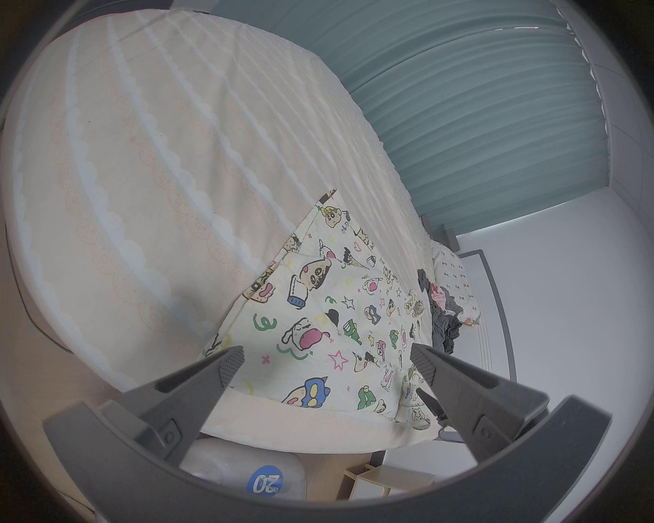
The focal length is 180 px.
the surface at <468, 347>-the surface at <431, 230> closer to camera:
surface at <468, 347>
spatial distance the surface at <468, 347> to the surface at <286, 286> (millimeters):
1343
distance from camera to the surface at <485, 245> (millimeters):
1338
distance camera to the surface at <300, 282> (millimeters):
184
